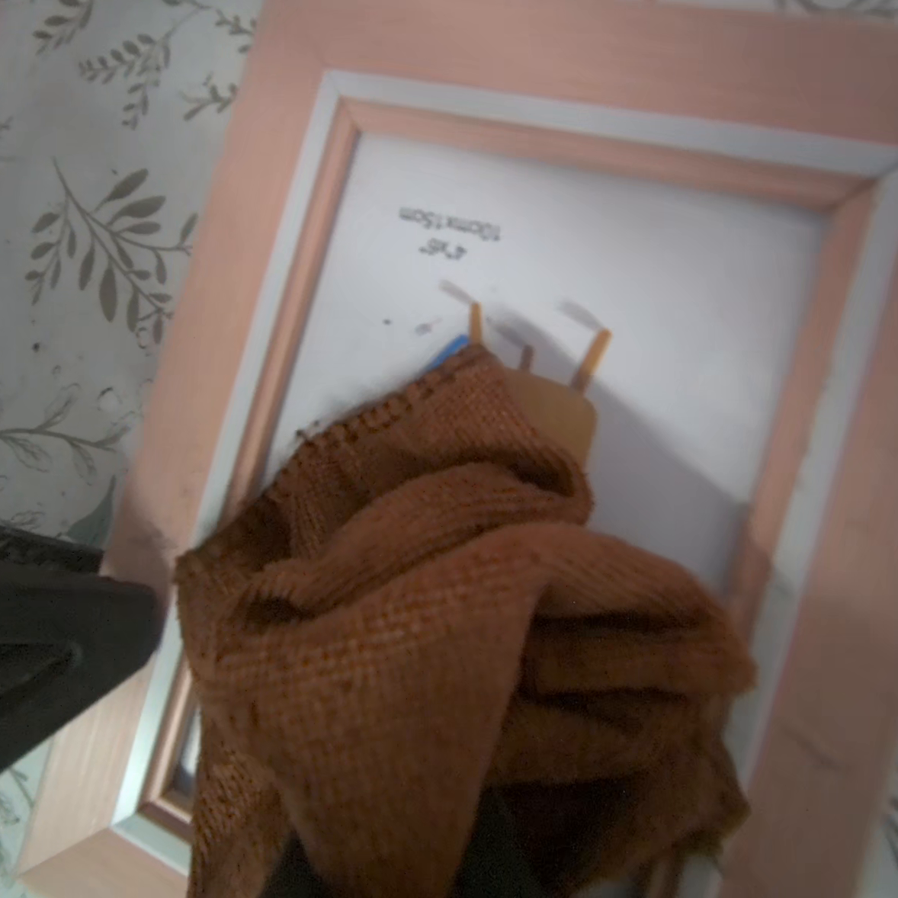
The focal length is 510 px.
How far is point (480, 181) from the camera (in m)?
0.117
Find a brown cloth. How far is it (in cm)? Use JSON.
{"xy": [434, 697], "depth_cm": 6.8}
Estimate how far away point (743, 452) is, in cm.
10.0
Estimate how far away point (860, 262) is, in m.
0.093
